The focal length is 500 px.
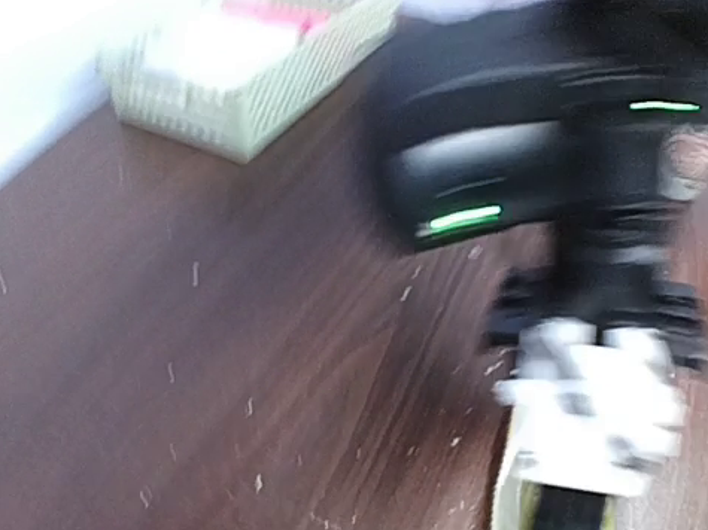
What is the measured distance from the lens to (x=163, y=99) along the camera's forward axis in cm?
43.3

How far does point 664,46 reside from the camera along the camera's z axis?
117mm

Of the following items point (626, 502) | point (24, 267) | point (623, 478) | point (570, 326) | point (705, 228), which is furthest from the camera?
point (705, 228)

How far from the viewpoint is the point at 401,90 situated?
12.5cm

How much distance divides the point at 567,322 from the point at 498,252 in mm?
185

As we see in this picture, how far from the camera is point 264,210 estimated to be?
39.8cm

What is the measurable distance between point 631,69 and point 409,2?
0.66 m

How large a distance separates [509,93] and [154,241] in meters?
0.32

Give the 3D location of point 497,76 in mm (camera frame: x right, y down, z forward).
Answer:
(37, -50, 122)

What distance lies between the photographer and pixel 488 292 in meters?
0.35

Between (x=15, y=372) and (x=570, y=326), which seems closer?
(x=570, y=326)

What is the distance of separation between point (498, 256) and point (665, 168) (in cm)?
21.7

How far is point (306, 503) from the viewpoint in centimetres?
25.6

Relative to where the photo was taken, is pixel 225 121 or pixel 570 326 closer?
pixel 570 326

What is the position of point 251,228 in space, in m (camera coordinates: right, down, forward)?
(-0.080, -0.029, 0.385)

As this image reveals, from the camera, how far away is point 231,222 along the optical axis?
1.276 feet

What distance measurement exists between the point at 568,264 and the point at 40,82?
557mm

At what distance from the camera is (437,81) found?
4.75 inches

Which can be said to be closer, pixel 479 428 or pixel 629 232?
pixel 629 232

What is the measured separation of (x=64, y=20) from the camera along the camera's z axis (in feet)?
1.49

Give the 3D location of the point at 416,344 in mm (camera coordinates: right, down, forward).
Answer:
(41, 52, 321)

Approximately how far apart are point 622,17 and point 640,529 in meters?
0.28

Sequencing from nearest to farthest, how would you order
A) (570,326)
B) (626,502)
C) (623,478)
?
(623,478) < (570,326) < (626,502)
